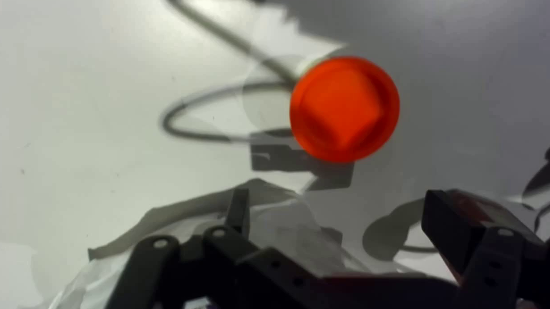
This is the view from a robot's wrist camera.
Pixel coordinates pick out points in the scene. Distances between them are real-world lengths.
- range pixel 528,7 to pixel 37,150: 30.7 cm
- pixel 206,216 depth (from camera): 23.7 cm
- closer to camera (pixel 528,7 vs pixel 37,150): pixel 528,7
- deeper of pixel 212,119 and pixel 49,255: pixel 49,255
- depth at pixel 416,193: 23.0 cm
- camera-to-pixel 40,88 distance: 20.1 cm
